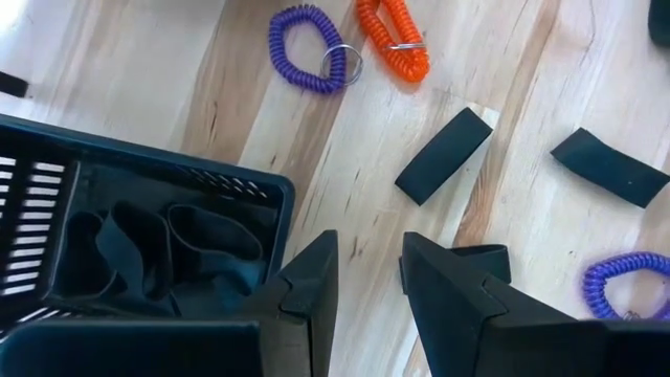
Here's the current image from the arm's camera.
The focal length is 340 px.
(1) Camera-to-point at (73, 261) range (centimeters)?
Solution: 18.2 centimeters
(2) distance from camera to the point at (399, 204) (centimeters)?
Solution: 19.4 centimeters
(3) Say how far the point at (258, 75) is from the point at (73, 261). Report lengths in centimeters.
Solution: 14.4 centimeters
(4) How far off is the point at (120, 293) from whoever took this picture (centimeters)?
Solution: 18.5 centimeters
